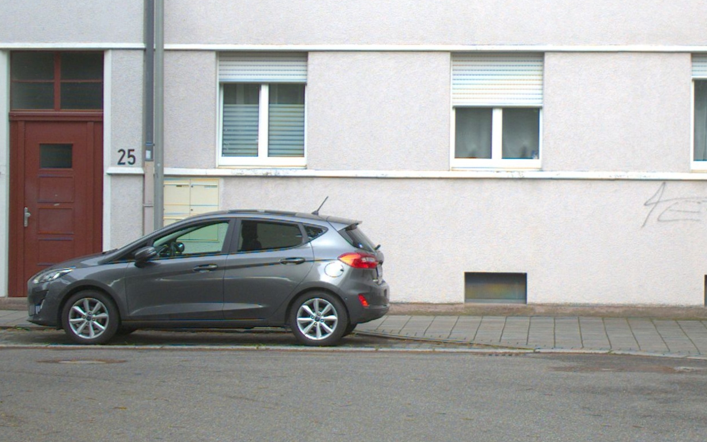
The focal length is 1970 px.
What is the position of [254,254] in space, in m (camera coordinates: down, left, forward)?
(0.36, 1.07, 21.32)

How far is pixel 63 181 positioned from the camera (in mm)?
25800

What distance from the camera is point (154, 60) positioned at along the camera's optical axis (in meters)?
25.4

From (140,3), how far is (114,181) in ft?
7.63

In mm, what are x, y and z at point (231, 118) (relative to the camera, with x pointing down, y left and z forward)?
(-1309, 1576, 25475)

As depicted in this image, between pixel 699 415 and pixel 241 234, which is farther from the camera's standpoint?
pixel 241 234

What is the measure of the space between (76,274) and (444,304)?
5.52 m

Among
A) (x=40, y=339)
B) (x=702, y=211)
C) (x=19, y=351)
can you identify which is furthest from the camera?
(x=702, y=211)

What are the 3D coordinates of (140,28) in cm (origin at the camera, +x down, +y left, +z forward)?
(-247, 275, 2546)

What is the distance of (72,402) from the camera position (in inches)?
580

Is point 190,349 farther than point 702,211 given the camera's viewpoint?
No

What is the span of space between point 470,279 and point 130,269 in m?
5.41

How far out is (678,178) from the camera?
24.8m

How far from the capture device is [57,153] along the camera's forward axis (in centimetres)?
2583

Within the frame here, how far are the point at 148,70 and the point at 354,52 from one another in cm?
268

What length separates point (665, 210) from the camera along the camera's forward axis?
2486 centimetres

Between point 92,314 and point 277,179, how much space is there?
4.17m

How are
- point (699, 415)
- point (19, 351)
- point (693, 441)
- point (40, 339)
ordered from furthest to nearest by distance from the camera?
point (40, 339) → point (19, 351) → point (699, 415) → point (693, 441)

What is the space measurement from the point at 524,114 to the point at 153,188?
4.88 meters

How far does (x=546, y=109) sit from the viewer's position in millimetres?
25264

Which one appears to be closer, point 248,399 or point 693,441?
point 693,441

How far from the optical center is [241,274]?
2130cm

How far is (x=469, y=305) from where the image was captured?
82.3 ft
